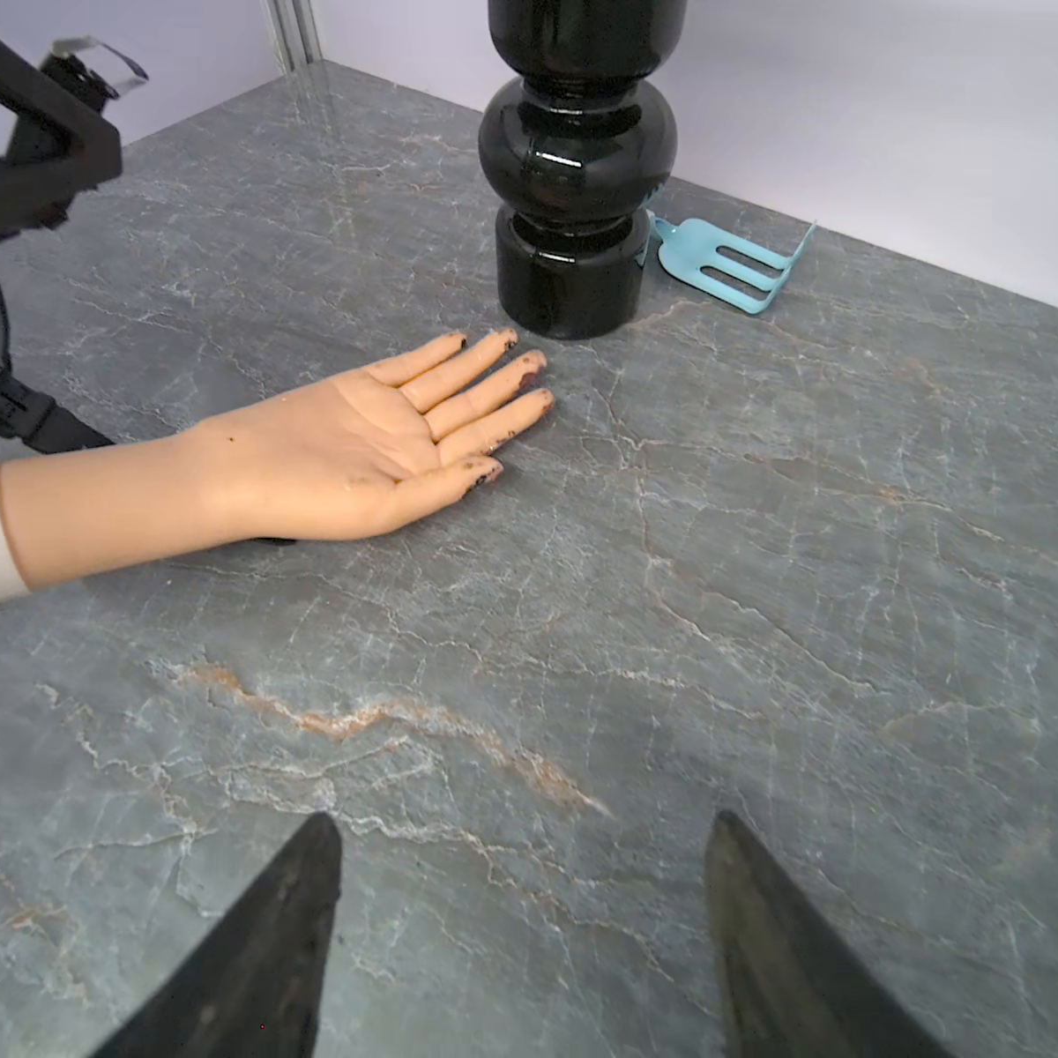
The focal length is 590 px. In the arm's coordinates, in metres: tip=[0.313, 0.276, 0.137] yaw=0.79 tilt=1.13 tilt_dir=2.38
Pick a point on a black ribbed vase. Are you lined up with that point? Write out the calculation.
Black ribbed vase: at (579, 130)
Going straight down, the gripper lands at: (529, 937)
Error right in the image ≈ 0.026 m
Error up in the image ≈ 0.292 m
Image right, in the arm's axes = (cos(yaw), sin(yaw)) = (cos(0.79), sin(0.79)) = (0.704, 0.710)
Image up, in the arm's axes = (-sin(yaw), cos(yaw)) = (-0.710, 0.704)
Move = error right · image right + error up · image up = 0.026 · (0.704, 0.710) + 0.292 · (-0.710, 0.704) = (-0.189, 0.224) m
New position = tip + move = (0.313, 0.276) + (-0.189, 0.224) = (0.124, 0.500) m
Distance to move = √((-0.189)² + 0.224²) = 0.293 m
Lined up (within 0.02 m)? 0.293 ≥ 0.02, so no
